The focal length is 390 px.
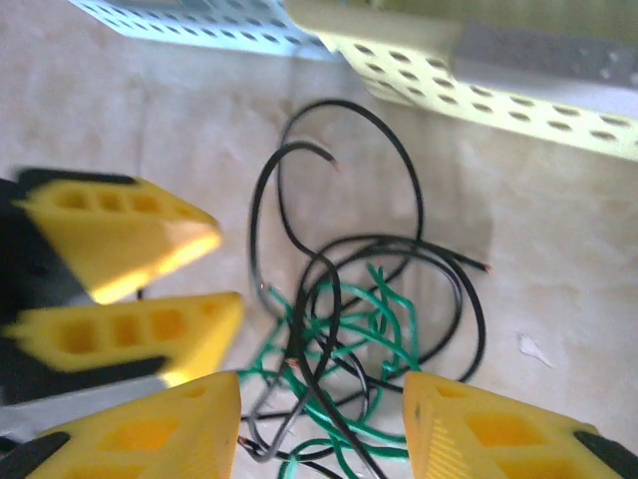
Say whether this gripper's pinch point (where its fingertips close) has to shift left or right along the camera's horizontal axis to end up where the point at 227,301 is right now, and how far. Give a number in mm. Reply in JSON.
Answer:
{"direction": "left", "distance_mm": 32}

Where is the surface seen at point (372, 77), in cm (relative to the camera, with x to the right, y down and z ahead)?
(2.4, -7.4, 17.4)

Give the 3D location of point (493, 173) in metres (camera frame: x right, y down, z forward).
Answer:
(0.080, -0.032, 0.178)

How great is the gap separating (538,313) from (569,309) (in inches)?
0.46

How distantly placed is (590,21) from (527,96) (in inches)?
3.85

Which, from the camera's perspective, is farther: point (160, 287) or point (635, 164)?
point (160, 287)

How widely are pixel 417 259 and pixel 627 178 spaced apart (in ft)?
0.30

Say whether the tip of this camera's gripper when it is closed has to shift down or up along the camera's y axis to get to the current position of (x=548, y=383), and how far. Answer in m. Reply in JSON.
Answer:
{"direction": "down", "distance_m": 0.023}

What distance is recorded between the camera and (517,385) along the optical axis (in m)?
0.17

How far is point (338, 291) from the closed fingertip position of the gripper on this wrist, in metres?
0.09

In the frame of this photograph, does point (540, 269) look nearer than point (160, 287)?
Yes

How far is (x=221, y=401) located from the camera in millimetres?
78

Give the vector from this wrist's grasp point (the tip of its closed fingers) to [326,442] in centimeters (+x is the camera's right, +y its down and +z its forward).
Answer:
(0.3, 6.2, 9.9)

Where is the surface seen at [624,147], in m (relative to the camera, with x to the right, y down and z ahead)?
(0.115, -0.036, 0.146)

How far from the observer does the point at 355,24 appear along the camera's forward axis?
0.12 m

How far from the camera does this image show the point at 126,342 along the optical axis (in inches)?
4.45

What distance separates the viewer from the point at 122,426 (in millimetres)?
68

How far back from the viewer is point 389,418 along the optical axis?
0.18m

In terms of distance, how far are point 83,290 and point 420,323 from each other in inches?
5.72

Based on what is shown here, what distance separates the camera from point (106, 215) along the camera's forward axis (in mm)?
137

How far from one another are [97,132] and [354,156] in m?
0.21

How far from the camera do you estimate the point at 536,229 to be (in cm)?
16.9

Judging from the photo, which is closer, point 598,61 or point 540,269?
point 598,61

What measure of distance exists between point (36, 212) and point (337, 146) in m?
0.14

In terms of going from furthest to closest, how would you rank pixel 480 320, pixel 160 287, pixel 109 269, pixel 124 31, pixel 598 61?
pixel 124 31 → pixel 160 287 → pixel 480 320 → pixel 109 269 → pixel 598 61

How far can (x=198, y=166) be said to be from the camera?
0.815 feet

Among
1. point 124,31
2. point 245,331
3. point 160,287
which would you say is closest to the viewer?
point 245,331
